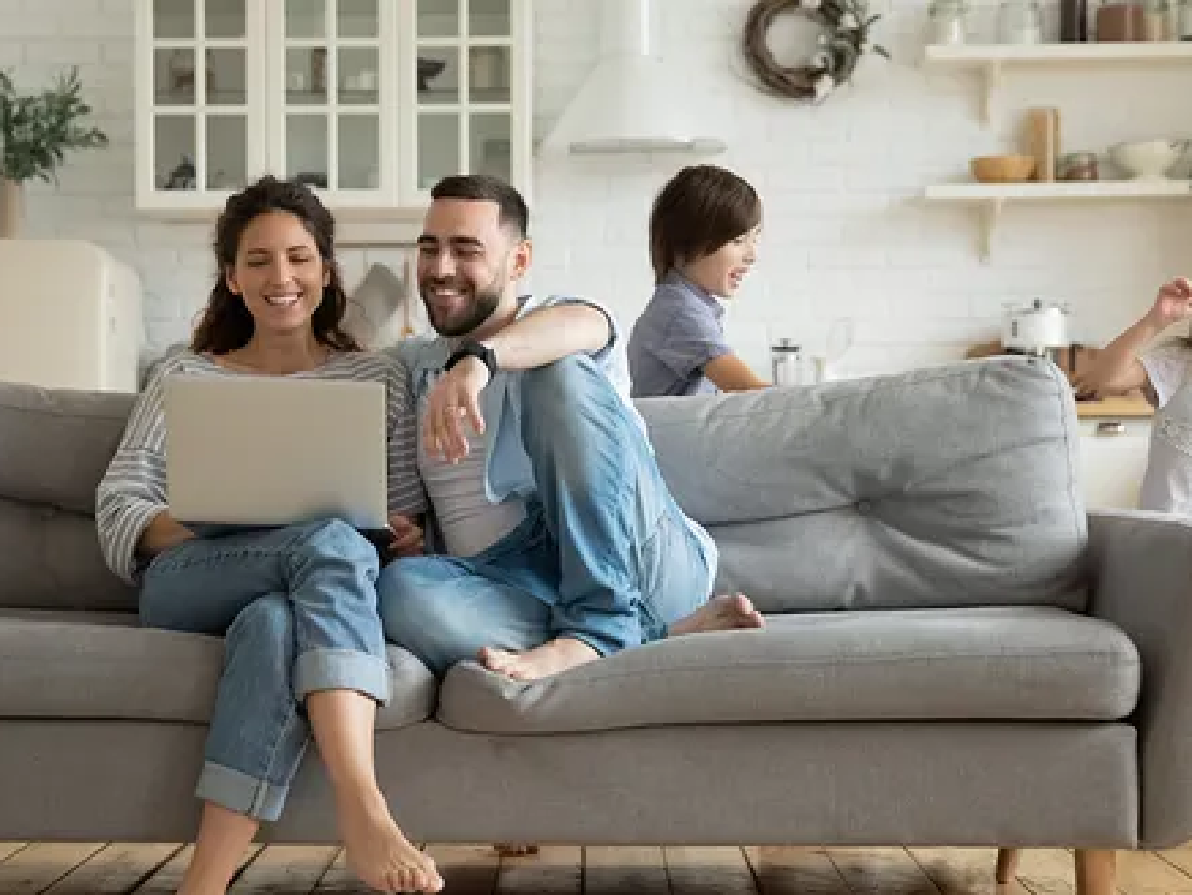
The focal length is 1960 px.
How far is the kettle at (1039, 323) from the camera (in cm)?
584.0
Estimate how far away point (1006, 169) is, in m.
6.055
